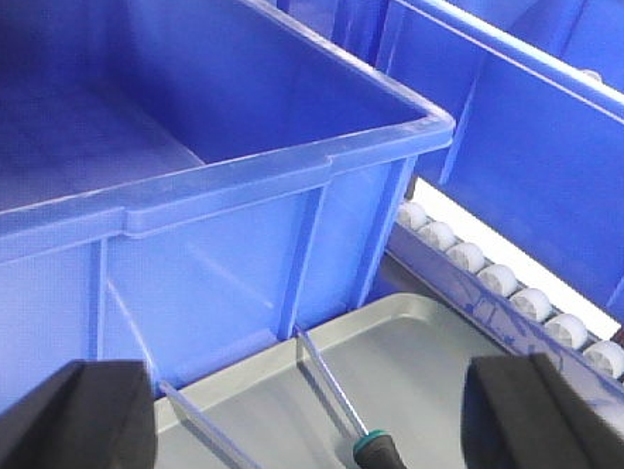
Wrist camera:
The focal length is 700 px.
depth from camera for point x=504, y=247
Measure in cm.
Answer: 64.4 cm
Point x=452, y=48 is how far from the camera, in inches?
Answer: 24.1 in
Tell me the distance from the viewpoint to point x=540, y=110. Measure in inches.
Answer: 22.3 in
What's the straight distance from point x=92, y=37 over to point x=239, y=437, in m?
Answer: 0.480 m
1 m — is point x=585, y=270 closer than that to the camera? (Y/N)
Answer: Y
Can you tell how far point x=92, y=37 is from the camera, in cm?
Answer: 71.8 cm
